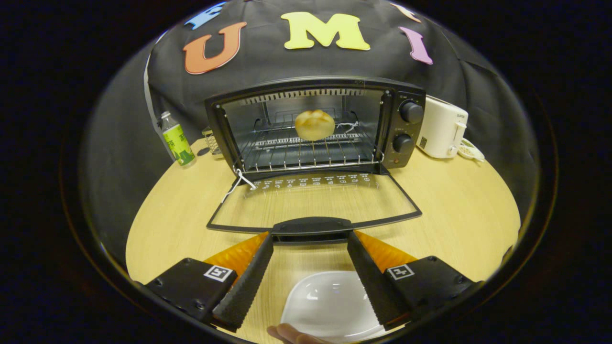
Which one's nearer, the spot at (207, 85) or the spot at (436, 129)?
The spot at (436, 129), by the look of it.

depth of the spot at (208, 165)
36.9 cm, roughly.

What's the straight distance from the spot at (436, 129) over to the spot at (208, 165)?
Just about 58.8 cm.

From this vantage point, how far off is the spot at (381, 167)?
I'd say 25.6 cm.

